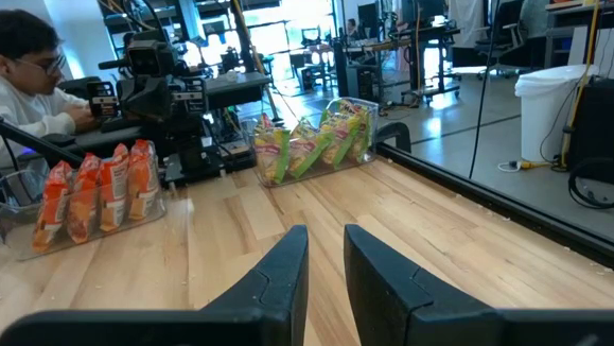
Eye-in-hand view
1. Please verify whether the lens is less than 10 feet from the surface at x=352, y=55. Reply YES or NO.
NO
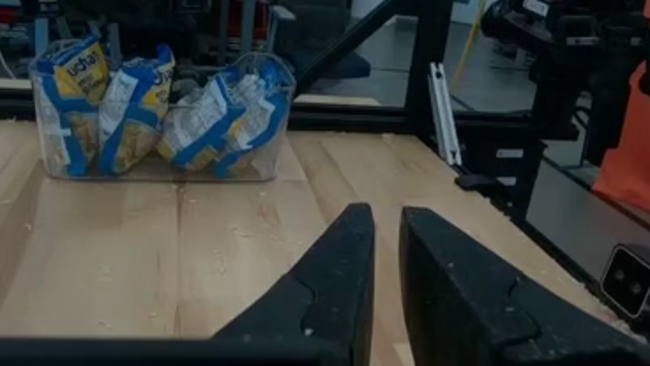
2. Please verify whether the lens is less than 0.1 feet from the surface at x=370, y=250. Reply YES or NO.
NO
